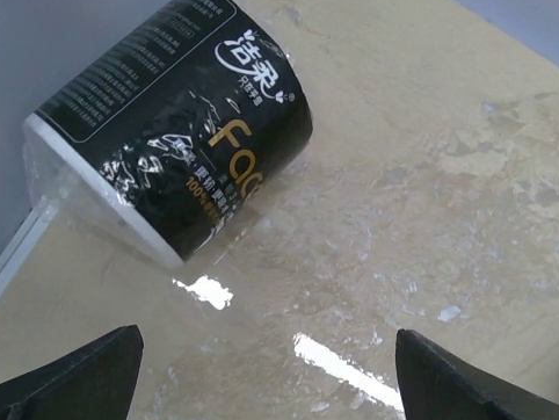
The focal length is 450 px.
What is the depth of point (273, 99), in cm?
20.6
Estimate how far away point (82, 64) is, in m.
0.275
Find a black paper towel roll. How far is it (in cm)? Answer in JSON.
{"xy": [176, 124], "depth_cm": 19.0}
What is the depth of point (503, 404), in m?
0.086
